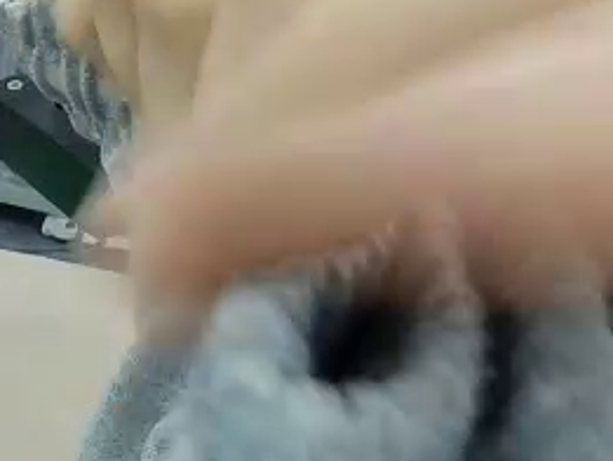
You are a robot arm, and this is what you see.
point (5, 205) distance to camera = 243.9 centimetres
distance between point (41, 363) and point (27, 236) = 178.1 centimetres
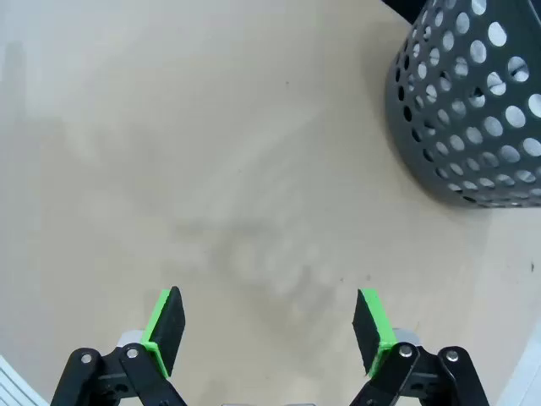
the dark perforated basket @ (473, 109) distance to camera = 15.9 centimetres
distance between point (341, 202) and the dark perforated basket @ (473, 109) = 13.7 centimetres
